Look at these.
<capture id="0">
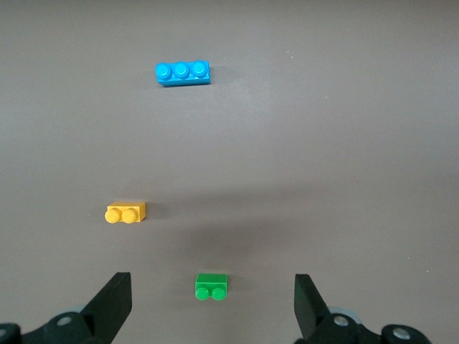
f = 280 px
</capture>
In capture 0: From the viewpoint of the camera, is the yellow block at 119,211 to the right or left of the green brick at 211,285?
left
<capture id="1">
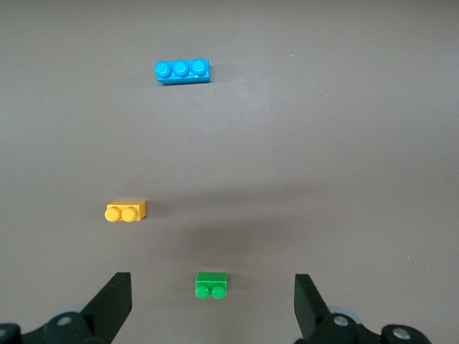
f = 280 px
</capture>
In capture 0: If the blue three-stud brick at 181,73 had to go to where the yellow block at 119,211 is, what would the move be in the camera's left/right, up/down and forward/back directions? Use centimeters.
12.3 cm to the left; 24.9 cm down; 3.9 cm forward
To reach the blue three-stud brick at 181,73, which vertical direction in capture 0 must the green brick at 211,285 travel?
up
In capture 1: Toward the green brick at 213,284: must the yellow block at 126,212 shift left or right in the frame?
right
